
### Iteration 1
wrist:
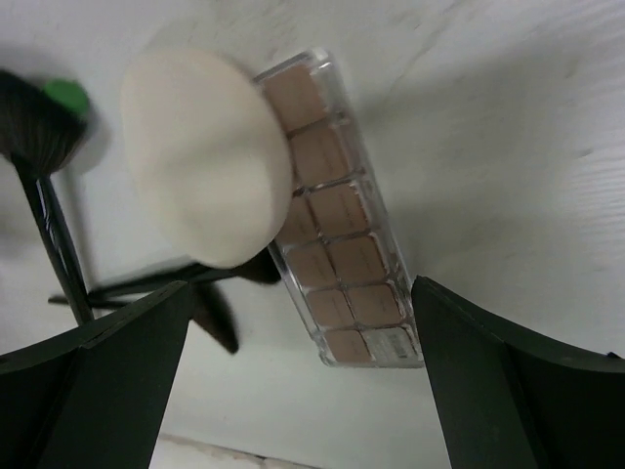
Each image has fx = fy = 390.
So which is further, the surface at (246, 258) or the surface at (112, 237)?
The surface at (112, 237)
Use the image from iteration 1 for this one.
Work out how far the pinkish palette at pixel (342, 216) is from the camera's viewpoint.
Approximately 0.142 metres
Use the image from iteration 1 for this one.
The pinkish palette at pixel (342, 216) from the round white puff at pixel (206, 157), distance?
Approximately 0.056 metres

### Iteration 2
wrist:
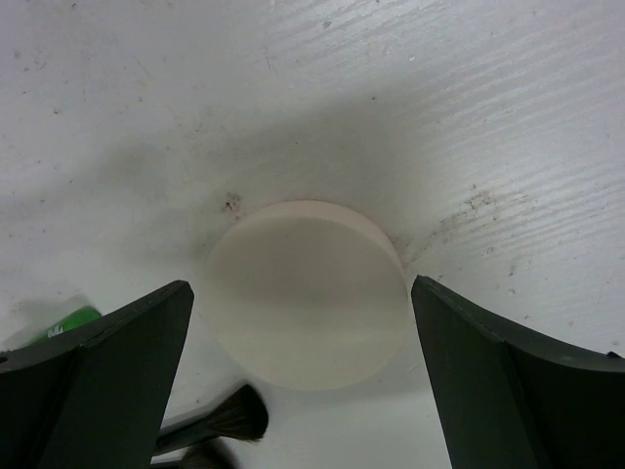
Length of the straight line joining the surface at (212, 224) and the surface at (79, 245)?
Approximately 0.066 metres
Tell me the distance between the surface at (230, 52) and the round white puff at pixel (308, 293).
Approximately 0.094 metres
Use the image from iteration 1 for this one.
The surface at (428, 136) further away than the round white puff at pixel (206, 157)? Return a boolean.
False
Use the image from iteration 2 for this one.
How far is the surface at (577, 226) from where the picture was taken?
Approximately 0.146 metres
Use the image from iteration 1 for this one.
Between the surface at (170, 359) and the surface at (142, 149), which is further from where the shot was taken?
The surface at (142, 149)
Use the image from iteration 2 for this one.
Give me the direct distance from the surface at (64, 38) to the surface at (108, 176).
Approximately 0.052 metres
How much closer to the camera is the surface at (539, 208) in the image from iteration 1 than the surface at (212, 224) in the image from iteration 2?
0.042 metres
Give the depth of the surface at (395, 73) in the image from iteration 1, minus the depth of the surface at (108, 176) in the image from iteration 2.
-0.039 metres
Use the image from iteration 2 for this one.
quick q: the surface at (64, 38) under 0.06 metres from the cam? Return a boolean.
False
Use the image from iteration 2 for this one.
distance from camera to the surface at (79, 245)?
Approximately 0.176 metres
